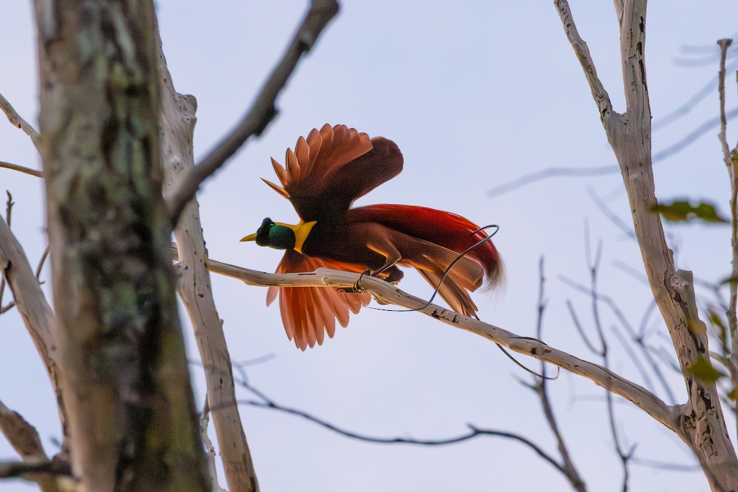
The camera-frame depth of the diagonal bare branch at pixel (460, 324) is 109.8 cm.
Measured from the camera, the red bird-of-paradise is 117.6 cm away.
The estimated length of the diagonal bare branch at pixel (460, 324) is 54.2 cm.
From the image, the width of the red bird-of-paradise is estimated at 24.0 cm.
